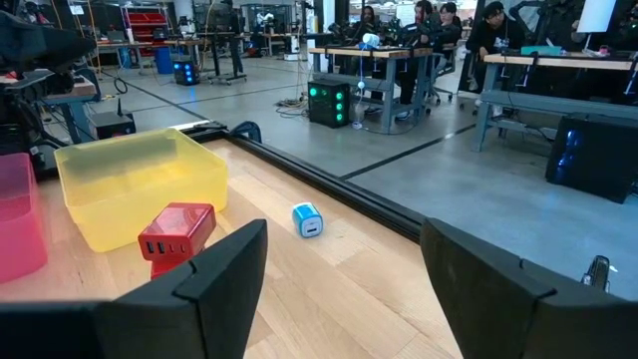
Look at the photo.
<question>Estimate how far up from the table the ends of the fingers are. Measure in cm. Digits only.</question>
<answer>17.3</answer>
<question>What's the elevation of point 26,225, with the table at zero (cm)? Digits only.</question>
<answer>5.9</answer>
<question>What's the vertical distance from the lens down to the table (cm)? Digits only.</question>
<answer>23.9</answer>
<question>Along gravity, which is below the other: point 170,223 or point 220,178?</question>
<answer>point 220,178</answer>
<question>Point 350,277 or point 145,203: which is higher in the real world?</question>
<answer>point 145,203</answer>
